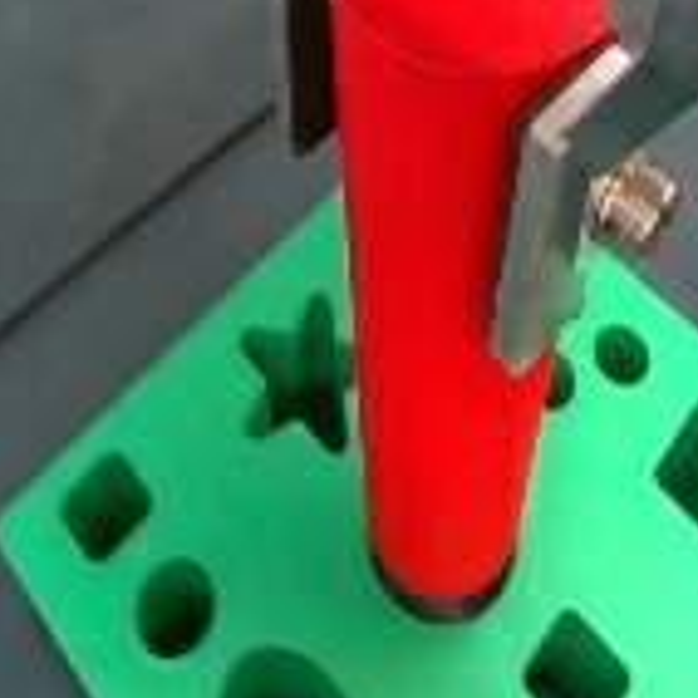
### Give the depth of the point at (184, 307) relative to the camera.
0.370 metres

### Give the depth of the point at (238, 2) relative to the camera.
0.409 metres

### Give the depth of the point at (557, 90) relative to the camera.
0.127 metres

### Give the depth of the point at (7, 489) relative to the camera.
0.328 metres

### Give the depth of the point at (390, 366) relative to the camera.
0.178 metres

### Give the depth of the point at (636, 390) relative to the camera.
0.288 metres

